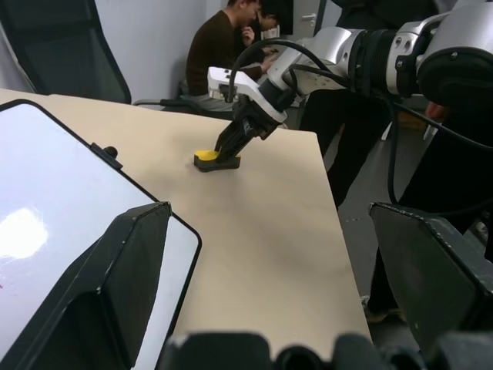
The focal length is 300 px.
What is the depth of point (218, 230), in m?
0.341
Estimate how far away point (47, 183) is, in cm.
22.4
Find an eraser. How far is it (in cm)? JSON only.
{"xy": [206, 156], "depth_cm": 44.6}
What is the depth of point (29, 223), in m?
0.197
